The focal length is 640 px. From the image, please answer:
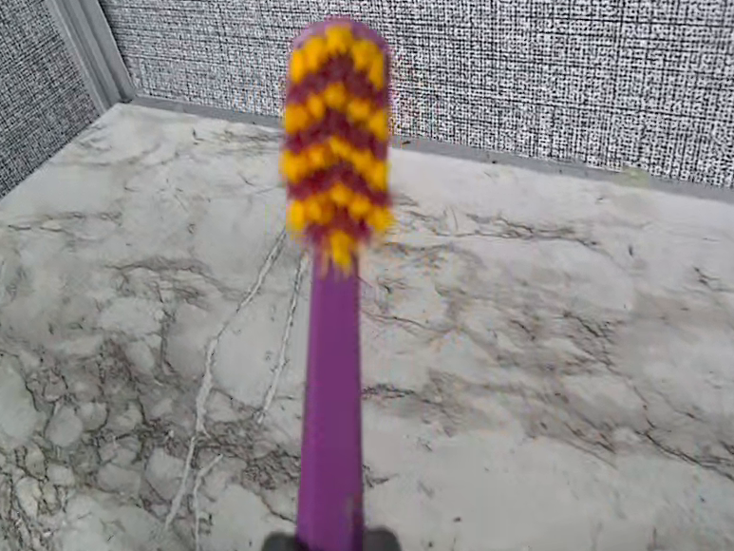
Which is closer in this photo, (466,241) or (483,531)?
(483,531)

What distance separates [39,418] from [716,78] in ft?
1.734

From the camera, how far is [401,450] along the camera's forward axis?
1.310 ft

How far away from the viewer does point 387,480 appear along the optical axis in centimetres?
38.8

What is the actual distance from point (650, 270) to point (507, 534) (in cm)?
20.9

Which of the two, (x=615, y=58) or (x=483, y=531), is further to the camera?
(x=615, y=58)

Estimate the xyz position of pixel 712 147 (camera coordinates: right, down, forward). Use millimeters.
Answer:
(246, -88, 466)

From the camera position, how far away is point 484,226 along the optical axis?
0.521 meters

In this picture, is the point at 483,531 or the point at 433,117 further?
the point at 433,117

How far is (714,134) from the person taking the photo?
45.9 cm

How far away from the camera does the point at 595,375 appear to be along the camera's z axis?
41.2 cm

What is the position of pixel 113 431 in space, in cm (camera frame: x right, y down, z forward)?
(-17.9, 10.0, 44.7)

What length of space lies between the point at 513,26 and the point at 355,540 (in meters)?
0.464

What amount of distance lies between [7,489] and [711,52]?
0.547 m

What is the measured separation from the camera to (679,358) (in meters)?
0.410

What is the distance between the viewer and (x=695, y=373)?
15.76 inches

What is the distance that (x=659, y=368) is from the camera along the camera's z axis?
0.407 m
